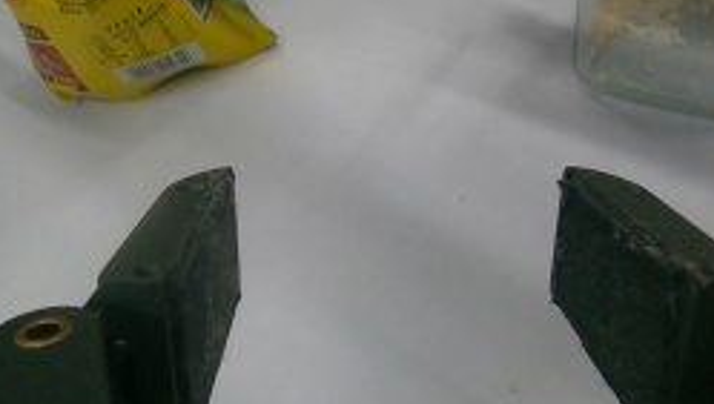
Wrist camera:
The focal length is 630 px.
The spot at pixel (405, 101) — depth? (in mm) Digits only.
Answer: 226
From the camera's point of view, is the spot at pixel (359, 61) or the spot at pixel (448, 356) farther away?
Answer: spot at pixel (359, 61)
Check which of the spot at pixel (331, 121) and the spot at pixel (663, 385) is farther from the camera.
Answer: spot at pixel (331, 121)
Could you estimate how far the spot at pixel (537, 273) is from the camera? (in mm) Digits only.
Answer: 180
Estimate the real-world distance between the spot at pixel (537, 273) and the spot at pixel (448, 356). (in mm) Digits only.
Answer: 35
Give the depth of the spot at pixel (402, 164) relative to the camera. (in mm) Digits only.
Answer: 212
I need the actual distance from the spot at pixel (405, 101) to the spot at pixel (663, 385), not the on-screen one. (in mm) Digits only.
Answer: 163
